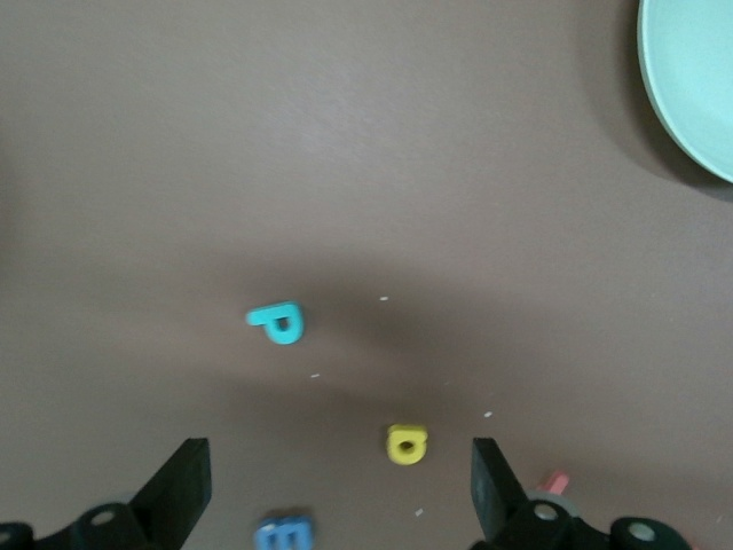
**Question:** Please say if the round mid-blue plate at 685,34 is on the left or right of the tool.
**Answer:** Right

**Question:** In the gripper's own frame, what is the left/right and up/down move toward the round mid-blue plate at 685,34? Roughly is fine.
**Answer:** 20 cm right / 20 cm up

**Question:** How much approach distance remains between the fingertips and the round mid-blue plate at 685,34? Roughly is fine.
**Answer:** 11 cm

